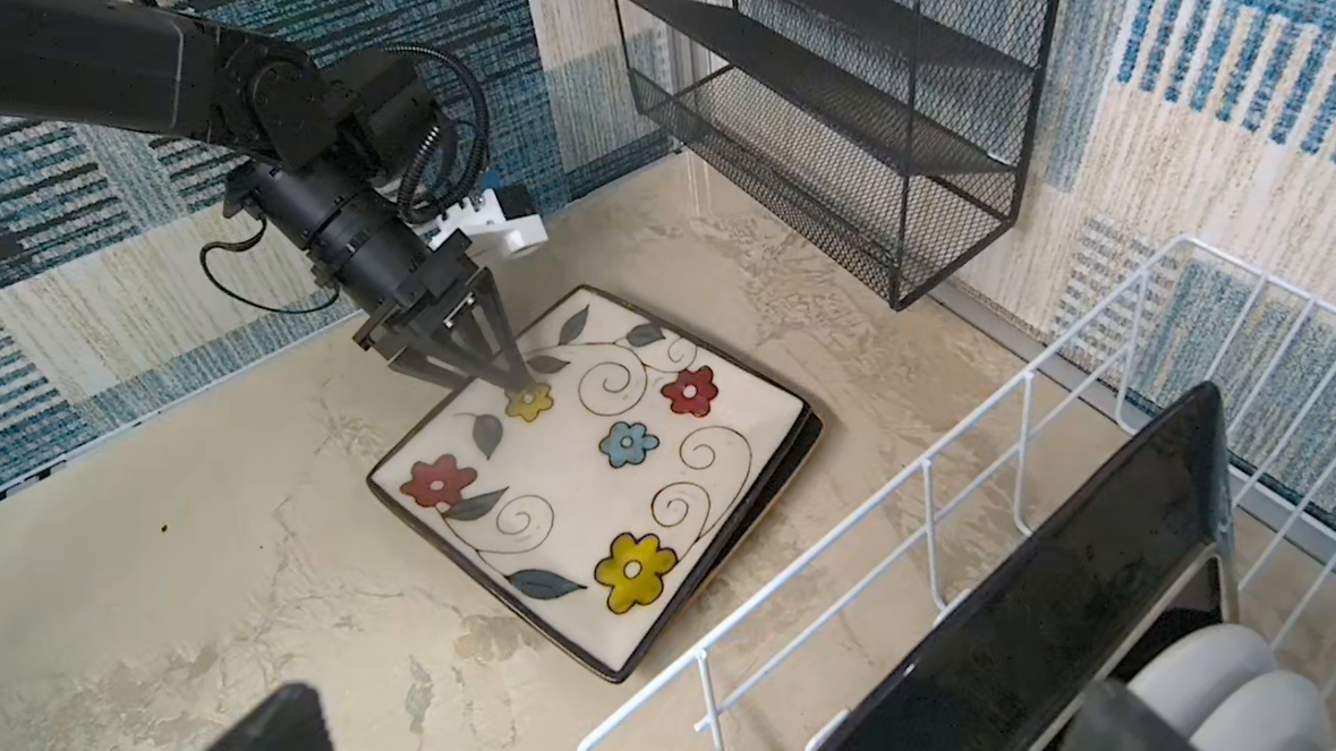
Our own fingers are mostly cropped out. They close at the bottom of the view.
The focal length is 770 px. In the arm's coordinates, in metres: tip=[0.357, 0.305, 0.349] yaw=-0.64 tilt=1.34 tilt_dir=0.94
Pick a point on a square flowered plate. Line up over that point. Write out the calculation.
Square flowered plate: at (588, 492)
Going straight down, the gripper lands: below the picture
Error right in the picture ≈ -0.095 m
Error up in the picture ≈ 0.273 m
Picture right, in the arm's axes = (cos(yaw), sin(yaw)) = (cos(-0.64), sin(-0.64)) = (0.802, -0.597)
Picture up, in the arm's axes = (-sin(yaw), cos(yaw)) = (0.597, 0.802)
Move = error right × picture right + error up × picture up = -0.095 × (0.802, -0.597) + 0.273 × (0.597, 0.802) = (0.087, 0.276) m
Goal = tip + move = (0.357, 0.305) + (0.087, 0.276) = (0.444, 0.581) m
Distance to move = √(0.087² + 0.276²) = 0.289 m
Lined up before the move (within 0.02 m)? 0.289 ≥ 0.02, so no
